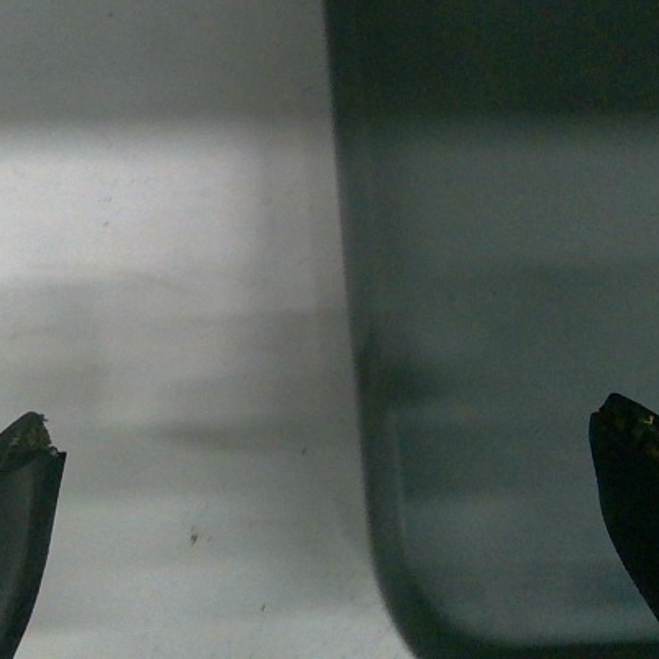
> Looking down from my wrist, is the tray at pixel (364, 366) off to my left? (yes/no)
no
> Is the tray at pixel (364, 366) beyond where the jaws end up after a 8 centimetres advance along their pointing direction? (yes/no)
no
